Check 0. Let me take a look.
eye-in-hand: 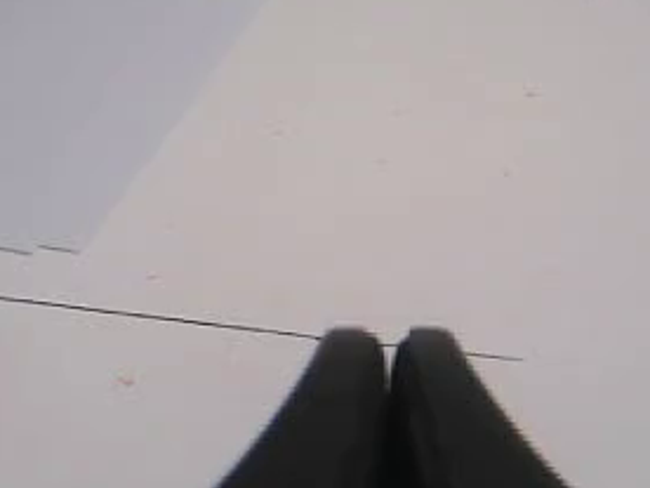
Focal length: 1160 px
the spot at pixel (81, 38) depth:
55.3 centimeters.
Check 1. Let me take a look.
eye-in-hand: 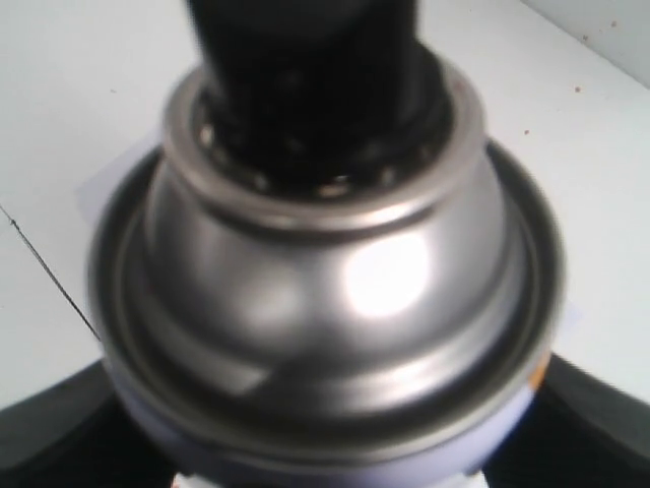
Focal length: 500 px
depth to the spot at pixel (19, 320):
37.0 centimeters.
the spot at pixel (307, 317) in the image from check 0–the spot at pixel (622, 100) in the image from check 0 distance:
19.2 centimeters.
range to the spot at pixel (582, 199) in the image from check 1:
34.9 centimeters.
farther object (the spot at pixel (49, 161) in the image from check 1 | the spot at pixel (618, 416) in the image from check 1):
The spot at pixel (49, 161) in the image from check 1.
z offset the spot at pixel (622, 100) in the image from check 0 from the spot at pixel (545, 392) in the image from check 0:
13.2 centimeters.
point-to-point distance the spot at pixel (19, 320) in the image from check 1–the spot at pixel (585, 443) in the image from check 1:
39.7 centimeters.
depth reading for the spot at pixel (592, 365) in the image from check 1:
31.8 centimeters.
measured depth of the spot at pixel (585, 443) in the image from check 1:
7.1 centimeters.
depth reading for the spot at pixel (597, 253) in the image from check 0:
42.2 centimeters.
